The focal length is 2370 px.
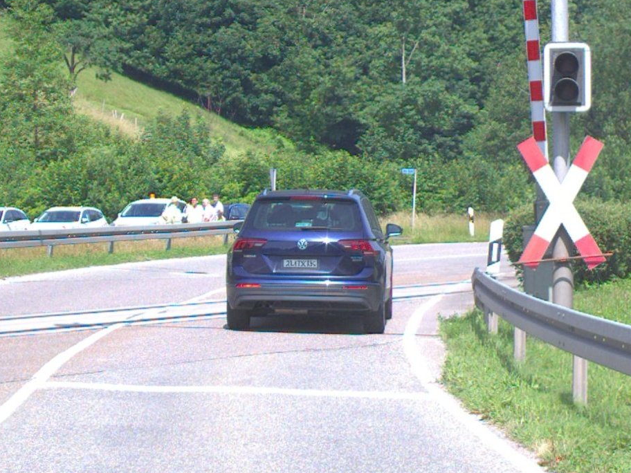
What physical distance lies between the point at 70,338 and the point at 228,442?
10.1 meters

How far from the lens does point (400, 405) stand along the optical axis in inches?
723

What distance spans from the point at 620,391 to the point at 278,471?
4537 mm

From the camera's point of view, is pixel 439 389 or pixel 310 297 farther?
pixel 310 297

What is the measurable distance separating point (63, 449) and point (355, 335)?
40.8ft

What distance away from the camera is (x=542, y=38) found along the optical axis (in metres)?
23.3

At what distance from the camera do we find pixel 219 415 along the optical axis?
16897mm

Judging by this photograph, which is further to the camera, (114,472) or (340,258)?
(340,258)

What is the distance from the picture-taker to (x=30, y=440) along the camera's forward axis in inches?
583

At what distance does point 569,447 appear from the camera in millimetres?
14581

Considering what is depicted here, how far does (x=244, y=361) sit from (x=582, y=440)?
7937 mm

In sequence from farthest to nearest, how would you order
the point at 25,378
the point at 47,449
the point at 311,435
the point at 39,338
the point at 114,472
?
1. the point at 39,338
2. the point at 25,378
3. the point at 311,435
4. the point at 47,449
5. the point at 114,472

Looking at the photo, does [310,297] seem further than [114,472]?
Yes

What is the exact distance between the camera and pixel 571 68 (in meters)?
22.0

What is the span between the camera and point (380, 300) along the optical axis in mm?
25854

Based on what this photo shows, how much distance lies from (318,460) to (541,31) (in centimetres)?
989

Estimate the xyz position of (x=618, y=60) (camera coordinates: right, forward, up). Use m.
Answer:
(2.89, 22.63, 1.66)

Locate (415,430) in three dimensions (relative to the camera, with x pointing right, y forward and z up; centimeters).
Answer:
(68, 1618, -131)

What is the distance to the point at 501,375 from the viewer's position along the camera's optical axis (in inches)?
782

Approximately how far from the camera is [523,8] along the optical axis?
23.6 metres

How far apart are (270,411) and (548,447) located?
2934 mm

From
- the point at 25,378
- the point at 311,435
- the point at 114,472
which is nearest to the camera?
the point at 114,472

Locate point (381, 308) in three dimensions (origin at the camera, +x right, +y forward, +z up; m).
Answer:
(0.72, 25.91, -0.78)
